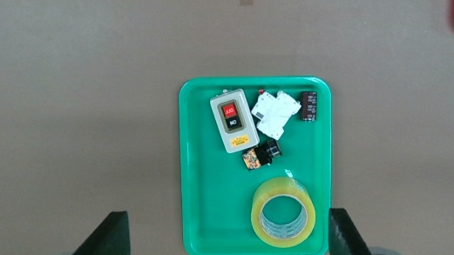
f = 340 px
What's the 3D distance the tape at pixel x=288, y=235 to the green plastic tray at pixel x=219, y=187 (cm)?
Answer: 14.9cm.
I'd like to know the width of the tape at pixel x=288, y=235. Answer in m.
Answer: 0.109m.
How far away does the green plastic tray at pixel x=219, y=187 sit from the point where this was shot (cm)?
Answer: 62.2cm.
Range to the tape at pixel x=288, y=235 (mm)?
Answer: 589mm.
